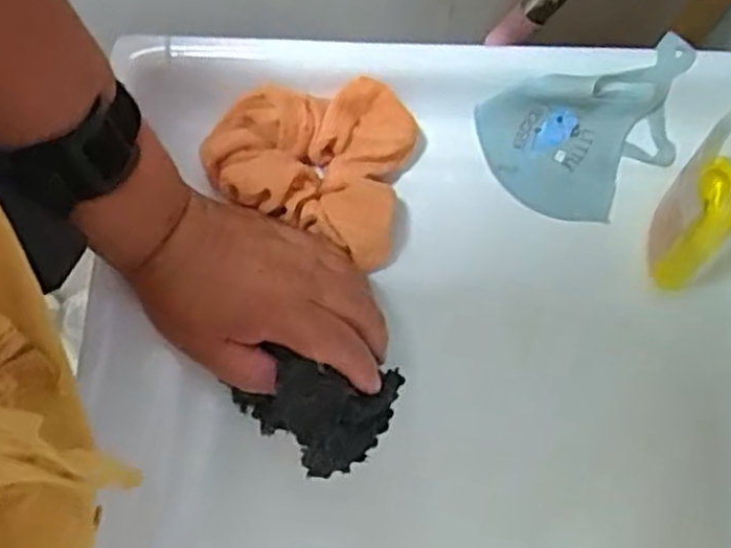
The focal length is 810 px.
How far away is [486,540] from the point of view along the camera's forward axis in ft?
1.752

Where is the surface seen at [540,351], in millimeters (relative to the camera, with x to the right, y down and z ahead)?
(112, 50, 514)

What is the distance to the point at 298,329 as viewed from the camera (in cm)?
42.2

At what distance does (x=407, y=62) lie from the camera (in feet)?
1.626

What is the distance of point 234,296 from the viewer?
41.7 cm

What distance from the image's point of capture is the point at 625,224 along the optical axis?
49.1 cm

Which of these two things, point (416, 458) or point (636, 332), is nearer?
point (636, 332)

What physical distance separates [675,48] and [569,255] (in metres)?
0.139

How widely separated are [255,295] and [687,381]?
0.877ft

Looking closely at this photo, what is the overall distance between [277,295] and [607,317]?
0.687ft

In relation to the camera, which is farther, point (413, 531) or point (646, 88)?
point (413, 531)

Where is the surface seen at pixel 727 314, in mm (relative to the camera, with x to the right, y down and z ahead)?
(216, 24, 476)

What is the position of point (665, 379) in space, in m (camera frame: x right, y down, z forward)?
(0.185, 0.065, 0.491)

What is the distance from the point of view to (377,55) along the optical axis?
1.632 ft

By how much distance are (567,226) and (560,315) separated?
2.23 inches

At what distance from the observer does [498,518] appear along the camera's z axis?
532 millimetres

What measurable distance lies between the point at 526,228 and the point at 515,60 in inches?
4.02

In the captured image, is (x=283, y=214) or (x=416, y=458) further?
(x=416, y=458)

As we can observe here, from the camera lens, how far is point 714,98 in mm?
476

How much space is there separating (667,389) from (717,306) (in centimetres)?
5.9

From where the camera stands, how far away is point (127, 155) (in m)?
0.392
